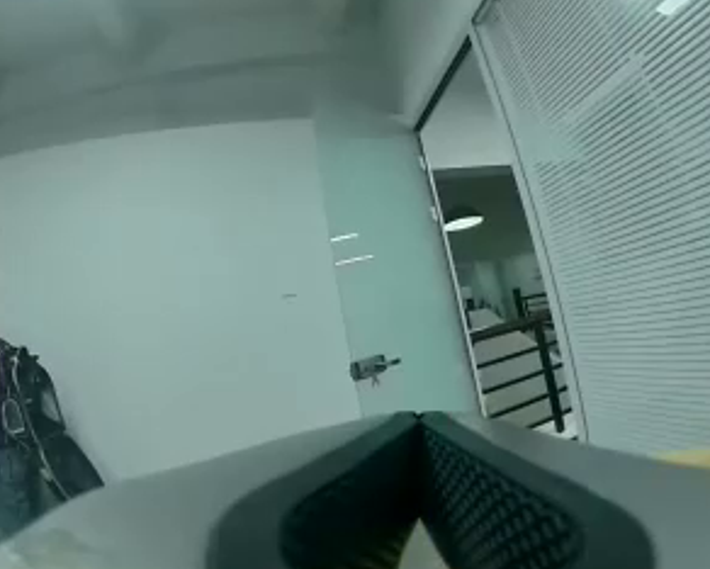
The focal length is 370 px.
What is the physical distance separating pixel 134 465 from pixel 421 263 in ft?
6.146

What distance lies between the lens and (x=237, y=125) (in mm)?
2081

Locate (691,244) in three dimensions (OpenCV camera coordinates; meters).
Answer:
(0.805, -0.067, 0.671)

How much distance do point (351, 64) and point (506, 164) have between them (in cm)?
136.7

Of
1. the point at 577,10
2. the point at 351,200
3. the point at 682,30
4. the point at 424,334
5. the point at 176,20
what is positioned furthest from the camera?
the point at 176,20

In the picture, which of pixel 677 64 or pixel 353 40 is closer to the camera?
pixel 677 64

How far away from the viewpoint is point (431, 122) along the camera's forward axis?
239.0cm

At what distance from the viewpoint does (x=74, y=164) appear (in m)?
1.899

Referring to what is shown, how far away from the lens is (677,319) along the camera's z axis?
2.458 feet

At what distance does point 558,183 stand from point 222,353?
1.758 m

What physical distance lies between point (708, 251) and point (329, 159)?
1.426 m

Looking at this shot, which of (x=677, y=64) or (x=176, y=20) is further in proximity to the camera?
(x=176, y=20)

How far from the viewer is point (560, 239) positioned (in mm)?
1118

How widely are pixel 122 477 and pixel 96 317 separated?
0.860 meters

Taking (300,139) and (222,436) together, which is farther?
(300,139)

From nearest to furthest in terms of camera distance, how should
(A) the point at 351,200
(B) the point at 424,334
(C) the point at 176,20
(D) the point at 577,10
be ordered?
(D) the point at 577,10 → (A) the point at 351,200 → (B) the point at 424,334 → (C) the point at 176,20

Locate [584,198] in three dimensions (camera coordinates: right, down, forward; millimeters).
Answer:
(708, -251, 979)

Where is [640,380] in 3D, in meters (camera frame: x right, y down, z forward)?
(0.814, 0.311, 0.889)

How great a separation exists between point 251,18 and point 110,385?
8.310ft

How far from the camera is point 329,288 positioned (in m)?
2.056

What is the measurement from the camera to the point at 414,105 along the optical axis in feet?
6.483

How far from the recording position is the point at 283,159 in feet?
6.882

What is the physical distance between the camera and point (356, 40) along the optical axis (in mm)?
2344
